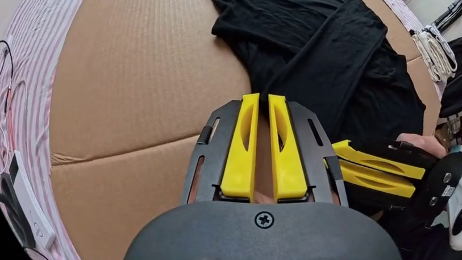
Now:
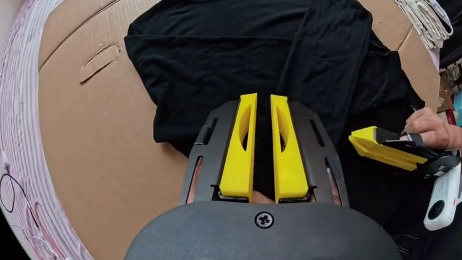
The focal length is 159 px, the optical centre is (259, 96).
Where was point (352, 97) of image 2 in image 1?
[367, 64]
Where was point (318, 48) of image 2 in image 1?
[344, 28]
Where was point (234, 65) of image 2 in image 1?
[285, 14]
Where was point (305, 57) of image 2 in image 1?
[335, 28]
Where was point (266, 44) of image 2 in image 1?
[309, 12]
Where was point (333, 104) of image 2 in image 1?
[352, 62]
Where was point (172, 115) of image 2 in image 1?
[234, 20]
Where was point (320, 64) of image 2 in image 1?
[345, 37]
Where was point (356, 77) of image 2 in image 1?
[371, 54]
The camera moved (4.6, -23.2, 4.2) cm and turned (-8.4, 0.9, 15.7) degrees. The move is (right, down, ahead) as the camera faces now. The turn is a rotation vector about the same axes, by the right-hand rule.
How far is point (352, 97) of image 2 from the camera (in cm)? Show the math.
Match in image 1: (367, 64)
Lens distortion: too large to triangulate
Depth ≈ 33.8 cm
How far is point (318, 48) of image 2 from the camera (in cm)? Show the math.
Match in image 1: (344, 28)
Lens distortion: too large to triangulate
Depth ≈ 37.1 cm
